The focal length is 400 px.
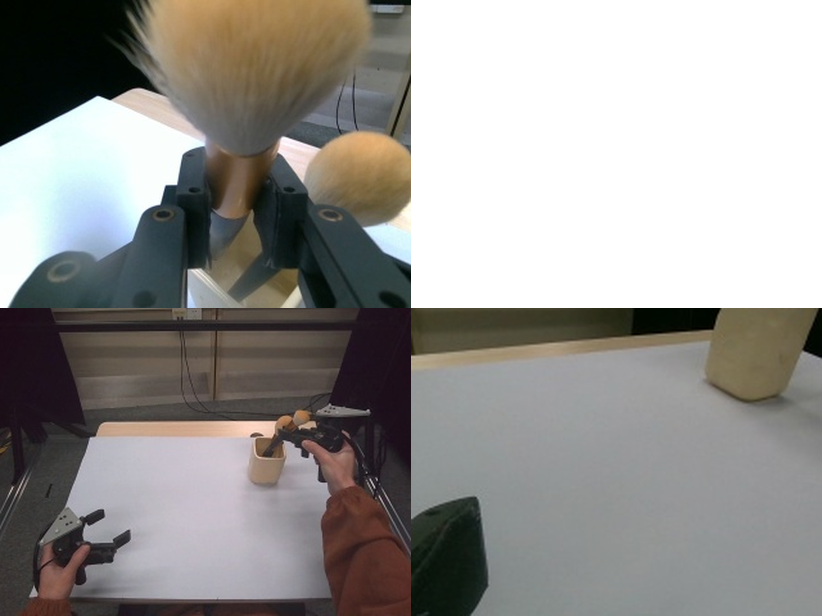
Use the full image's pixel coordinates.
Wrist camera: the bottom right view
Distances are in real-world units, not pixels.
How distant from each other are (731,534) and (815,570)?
0.056 meters

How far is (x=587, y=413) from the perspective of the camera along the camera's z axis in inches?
14.86

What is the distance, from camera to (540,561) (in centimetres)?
22.1

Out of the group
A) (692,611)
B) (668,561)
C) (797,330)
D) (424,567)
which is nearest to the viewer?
(424,567)

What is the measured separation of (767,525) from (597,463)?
5.26 inches

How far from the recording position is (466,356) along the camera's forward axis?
505 mm

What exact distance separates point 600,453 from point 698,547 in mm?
116

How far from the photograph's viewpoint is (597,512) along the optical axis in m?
0.262

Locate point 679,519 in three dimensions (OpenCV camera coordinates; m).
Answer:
(0.043, 0.039, 0.266)

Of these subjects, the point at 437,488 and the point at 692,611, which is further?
the point at 437,488

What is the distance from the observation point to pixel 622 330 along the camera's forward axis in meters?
1.993

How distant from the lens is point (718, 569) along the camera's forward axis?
9.16 inches

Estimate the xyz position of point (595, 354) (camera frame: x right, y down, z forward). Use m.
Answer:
(-0.026, -0.135, 0.512)

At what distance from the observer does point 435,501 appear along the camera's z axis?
252 millimetres

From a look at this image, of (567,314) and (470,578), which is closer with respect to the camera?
(470,578)

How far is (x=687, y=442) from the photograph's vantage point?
356 millimetres
